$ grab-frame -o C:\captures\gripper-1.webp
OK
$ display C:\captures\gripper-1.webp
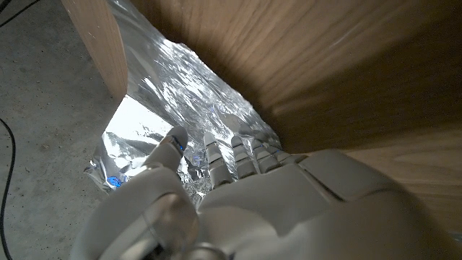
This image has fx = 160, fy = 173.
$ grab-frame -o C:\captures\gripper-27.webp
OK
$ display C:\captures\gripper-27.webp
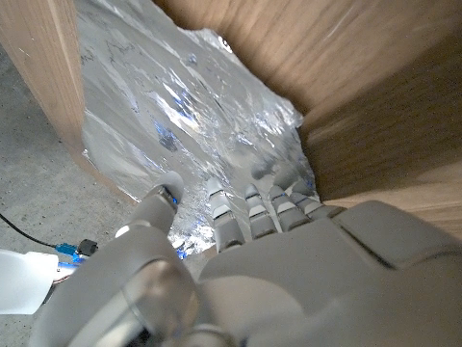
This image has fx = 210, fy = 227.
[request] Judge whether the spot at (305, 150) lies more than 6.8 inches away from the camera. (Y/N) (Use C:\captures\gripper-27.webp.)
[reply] N.
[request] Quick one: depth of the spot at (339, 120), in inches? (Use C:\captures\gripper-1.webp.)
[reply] 4.3
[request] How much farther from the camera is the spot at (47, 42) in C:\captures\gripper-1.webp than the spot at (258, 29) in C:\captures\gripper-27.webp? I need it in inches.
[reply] 23.0
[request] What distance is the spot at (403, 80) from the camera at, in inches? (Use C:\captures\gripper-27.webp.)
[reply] 3.4
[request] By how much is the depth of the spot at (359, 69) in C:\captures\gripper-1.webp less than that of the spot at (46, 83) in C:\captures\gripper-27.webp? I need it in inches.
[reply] 8.3
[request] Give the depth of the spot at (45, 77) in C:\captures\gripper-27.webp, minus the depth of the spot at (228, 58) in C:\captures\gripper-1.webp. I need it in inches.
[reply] 6.1
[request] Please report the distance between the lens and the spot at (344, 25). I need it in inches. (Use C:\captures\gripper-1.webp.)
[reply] 2.8
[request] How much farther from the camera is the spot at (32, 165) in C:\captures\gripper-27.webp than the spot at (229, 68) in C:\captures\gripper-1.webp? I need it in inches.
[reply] 22.2
